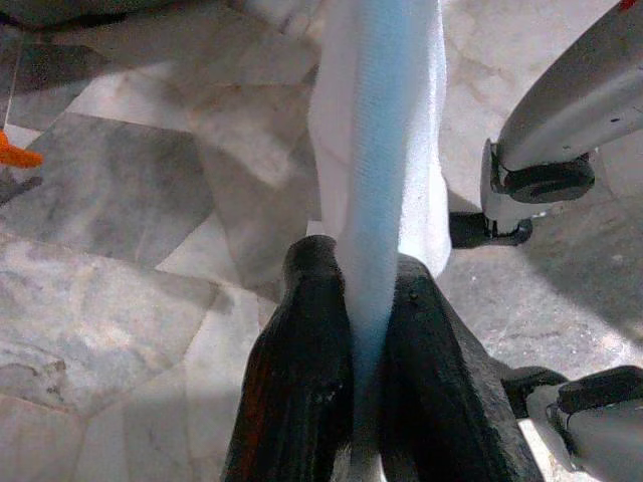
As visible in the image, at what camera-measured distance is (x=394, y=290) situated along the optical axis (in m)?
0.07

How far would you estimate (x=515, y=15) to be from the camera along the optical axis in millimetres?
827

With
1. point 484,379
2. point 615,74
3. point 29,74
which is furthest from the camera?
point 29,74

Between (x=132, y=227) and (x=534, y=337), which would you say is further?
(x=132, y=227)

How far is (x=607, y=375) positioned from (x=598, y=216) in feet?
1.41

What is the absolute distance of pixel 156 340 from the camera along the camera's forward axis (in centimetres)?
74.4

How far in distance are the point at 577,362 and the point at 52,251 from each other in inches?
38.69

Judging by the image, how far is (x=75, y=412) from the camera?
2.404ft

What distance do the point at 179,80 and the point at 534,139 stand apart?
776 mm

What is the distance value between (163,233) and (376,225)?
0.80 metres

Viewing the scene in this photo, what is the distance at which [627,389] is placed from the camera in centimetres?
34.1

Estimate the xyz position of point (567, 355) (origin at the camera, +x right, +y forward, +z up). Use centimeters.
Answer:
(39.3, 64.9, -18.5)

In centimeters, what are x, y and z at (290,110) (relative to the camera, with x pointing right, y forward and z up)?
(-6.8, 83.6, 26.9)

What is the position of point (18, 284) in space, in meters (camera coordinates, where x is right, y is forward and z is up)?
(-0.608, 0.802, -0.086)

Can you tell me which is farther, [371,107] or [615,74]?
[615,74]

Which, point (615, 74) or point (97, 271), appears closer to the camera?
point (615, 74)

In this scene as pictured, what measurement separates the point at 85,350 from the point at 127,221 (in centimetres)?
25.7

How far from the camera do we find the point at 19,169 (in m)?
0.86

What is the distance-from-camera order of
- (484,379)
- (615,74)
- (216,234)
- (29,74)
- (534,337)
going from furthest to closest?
(29,74) > (216,234) > (534,337) > (615,74) > (484,379)

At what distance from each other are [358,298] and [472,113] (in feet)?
2.65

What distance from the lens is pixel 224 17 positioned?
912 mm

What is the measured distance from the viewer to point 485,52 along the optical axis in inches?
31.95

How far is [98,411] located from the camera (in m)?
0.73
